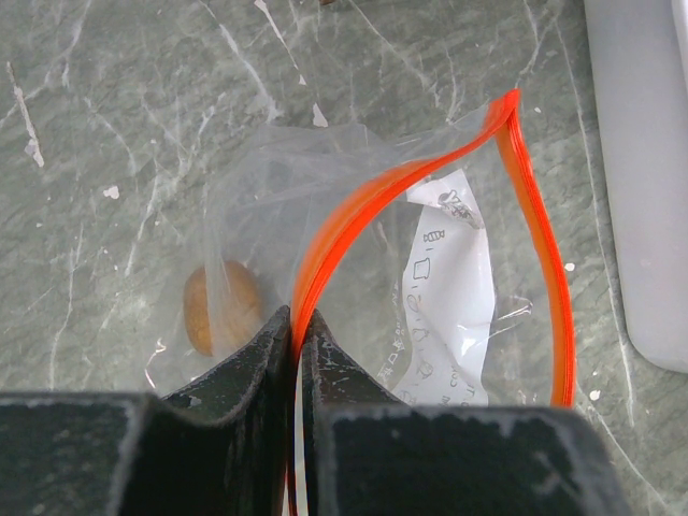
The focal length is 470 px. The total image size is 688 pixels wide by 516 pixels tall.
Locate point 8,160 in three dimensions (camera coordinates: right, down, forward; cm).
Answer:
(-27.6, -8.0, 36.3)

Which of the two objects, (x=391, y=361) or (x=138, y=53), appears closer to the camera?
(x=391, y=361)

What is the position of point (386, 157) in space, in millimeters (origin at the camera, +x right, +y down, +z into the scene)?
(33, -80, 372)

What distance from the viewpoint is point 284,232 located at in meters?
0.359

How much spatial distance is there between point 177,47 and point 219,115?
2.94 inches

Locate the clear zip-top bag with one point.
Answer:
[368, 183]

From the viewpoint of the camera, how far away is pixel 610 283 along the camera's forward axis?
360 millimetres

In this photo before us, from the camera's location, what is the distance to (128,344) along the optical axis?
33.8 centimetres

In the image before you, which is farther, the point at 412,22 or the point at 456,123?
the point at 412,22

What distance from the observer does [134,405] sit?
3.4 centimetres

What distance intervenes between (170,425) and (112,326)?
0.345 meters

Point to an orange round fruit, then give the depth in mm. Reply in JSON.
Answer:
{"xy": [224, 305], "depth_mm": 346}

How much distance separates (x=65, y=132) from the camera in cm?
36.9

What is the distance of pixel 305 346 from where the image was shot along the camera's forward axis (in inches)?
4.23

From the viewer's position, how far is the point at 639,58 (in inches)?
12.35

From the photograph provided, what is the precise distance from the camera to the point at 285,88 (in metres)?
0.383

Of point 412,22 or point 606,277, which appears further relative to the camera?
point 412,22

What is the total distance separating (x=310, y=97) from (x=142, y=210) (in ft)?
0.537

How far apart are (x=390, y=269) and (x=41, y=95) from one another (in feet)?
1.070
